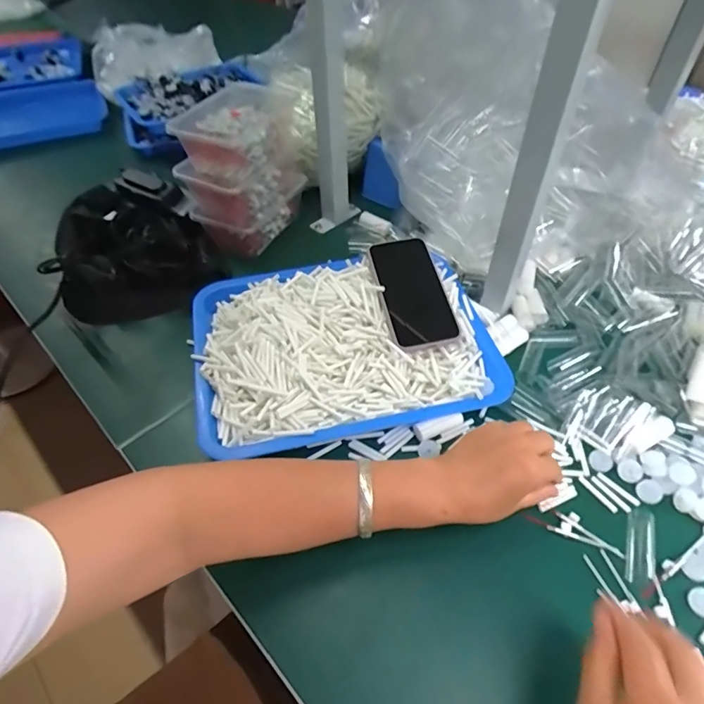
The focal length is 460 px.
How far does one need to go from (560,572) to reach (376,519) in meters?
0.166

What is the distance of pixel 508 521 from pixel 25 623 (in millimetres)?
343

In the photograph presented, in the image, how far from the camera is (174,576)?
32.8cm

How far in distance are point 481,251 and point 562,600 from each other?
0.378 m

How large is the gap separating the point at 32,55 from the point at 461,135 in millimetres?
958

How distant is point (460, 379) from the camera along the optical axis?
492mm

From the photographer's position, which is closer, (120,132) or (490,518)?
(490,518)

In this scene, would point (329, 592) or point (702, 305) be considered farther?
point (702, 305)

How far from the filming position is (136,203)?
0.643 metres

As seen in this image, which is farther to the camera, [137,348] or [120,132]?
[120,132]

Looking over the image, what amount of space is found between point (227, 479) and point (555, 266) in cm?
49.2

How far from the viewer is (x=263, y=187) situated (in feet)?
2.038

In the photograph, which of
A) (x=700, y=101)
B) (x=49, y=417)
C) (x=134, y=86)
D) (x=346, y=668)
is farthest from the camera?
(x=49, y=417)

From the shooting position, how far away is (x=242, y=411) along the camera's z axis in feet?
1.494

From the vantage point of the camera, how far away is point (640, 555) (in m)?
0.387

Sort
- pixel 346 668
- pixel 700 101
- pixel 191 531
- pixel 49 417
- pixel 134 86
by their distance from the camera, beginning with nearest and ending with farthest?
pixel 191 531 → pixel 346 668 → pixel 134 86 → pixel 700 101 → pixel 49 417

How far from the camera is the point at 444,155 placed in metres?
0.576

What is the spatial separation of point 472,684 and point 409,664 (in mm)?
50

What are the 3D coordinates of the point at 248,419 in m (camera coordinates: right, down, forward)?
(-0.102, 0.067, 0.455)

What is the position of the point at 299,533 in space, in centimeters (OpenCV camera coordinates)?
(-3.9, 13.6, 34.6)

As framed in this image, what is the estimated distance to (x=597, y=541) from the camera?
1.325 feet

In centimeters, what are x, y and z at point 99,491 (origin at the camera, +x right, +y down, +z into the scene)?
(-16.7, 9.2, 30.5)

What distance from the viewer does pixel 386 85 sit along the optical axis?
623 millimetres
